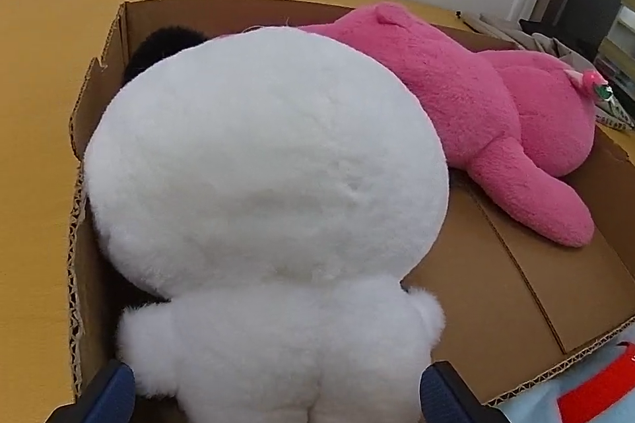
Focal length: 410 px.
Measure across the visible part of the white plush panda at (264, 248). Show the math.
True size ≈ 12.2 cm
Opposite edges: (127, 277), (445, 212)
Size in pixels = sqrt((445 - 127)^2 + (277 - 212)^2) = 325 px
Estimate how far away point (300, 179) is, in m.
0.120
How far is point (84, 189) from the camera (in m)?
0.138
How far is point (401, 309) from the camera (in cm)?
13.9
